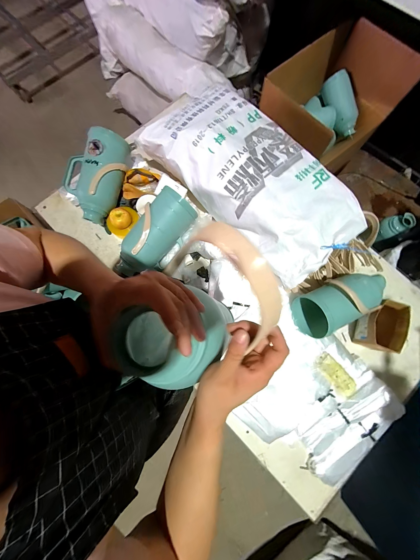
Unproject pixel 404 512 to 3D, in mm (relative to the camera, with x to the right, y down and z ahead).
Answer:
(759, 909, 754)

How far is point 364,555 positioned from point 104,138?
254.2cm

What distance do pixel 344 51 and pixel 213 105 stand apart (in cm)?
159.4

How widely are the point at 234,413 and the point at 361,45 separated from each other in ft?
8.092

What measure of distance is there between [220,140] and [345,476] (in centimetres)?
130.1

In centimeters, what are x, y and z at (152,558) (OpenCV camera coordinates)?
(-6.0, 28.9, 20.0)

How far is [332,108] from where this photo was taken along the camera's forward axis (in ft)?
3.722

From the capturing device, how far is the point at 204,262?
892 millimetres

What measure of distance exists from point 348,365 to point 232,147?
0.906 meters

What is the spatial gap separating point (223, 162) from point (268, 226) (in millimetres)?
277

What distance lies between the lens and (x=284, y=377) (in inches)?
27.27

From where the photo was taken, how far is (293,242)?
63.7 centimetres

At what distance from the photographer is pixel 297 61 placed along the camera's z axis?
1.091 meters

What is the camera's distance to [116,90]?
155.6 centimetres

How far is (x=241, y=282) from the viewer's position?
2.575 feet

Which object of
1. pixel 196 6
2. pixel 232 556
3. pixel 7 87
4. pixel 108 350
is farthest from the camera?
pixel 7 87

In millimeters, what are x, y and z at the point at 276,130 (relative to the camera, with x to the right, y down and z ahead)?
(248, -555, 714)

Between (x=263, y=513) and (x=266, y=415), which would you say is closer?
(x=266, y=415)

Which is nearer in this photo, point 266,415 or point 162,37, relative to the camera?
point 266,415

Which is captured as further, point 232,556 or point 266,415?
point 232,556

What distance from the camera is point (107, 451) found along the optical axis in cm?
20.2

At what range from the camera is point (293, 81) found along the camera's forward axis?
1211mm

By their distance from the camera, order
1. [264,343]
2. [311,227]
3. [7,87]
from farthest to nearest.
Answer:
[7,87]
[311,227]
[264,343]
